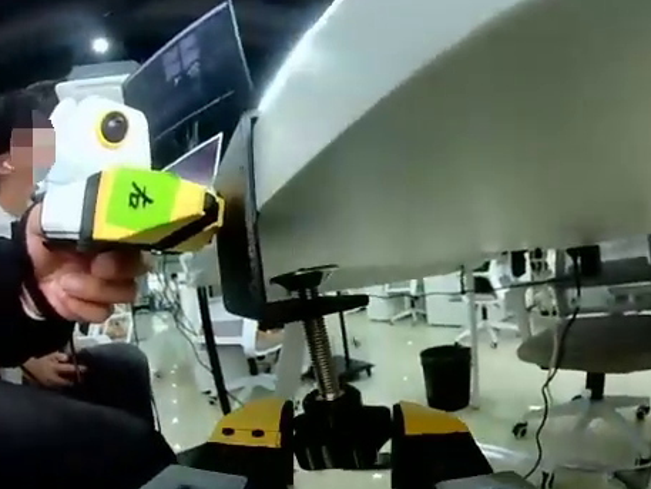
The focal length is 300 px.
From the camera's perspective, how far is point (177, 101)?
0.865 m

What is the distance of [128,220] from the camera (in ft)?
0.263

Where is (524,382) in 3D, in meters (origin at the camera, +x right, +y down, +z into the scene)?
(1.068, 0.744, 1.234)

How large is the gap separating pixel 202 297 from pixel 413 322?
3.160 m

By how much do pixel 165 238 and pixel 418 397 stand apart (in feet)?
5.580

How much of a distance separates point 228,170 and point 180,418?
1.857 metres

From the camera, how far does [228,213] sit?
87 mm

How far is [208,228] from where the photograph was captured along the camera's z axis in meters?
0.092

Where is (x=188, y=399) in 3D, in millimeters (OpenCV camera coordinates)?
(-938, 1024, 1672)

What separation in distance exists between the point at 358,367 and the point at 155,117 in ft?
6.252

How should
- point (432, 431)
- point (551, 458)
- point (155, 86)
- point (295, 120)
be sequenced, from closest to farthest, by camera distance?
point (295, 120) < point (432, 431) < point (551, 458) < point (155, 86)

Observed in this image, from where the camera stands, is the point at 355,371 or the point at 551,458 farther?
the point at 355,371

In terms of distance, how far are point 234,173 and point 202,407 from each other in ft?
6.406

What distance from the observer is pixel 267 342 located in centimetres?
151.0

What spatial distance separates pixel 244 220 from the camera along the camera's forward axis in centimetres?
7.2

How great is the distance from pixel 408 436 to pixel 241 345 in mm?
1457

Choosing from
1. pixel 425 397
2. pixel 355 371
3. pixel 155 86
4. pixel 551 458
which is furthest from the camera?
pixel 355 371

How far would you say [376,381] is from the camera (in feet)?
5.958

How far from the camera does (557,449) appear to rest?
589 millimetres

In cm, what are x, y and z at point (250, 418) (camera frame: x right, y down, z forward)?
(-2.6, 5.8, 8.6)

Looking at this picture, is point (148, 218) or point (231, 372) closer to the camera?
point (148, 218)

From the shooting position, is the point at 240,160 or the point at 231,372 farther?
the point at 231,372

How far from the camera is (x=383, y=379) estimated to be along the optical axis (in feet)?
5.965
